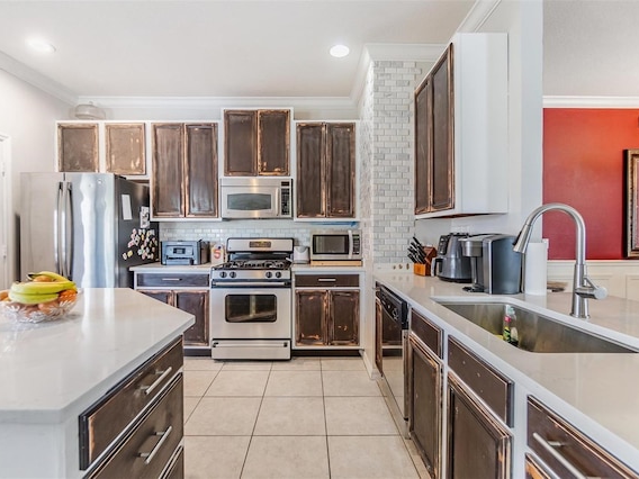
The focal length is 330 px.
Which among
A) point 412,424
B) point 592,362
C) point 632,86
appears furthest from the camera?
point 632,86

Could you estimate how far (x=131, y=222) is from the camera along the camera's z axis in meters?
3.31

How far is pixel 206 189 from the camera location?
11.8 feet

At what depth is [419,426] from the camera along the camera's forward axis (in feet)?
5.79

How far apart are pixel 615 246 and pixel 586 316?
10.8 feet

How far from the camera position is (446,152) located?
2.16m

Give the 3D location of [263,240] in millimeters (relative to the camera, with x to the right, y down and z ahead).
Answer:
(-656, 6, 3819)

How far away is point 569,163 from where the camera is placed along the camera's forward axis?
375 cm

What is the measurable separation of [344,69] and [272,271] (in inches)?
83.9

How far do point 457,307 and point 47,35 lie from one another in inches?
146

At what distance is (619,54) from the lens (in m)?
3.00

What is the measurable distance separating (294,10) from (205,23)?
71cm

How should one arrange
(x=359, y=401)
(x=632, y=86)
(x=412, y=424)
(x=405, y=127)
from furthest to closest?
(x=632, y=86)
(x=405, y=127)
(x=359, y=401)
(x=412, y=424)

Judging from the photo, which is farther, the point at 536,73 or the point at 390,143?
the point at 390,143

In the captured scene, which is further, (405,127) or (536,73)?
(405,127)

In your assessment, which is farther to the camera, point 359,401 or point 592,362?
point 359,401

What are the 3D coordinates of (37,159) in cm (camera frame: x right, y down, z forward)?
(-292, -83, 333)

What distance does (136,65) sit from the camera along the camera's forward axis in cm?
311

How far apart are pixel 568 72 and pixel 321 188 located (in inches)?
106

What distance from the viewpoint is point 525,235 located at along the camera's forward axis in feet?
4.45

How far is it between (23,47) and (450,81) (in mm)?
3543

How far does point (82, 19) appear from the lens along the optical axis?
2.44 m

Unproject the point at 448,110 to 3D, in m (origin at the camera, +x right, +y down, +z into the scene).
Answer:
(0.82, -0.82, 2.11)
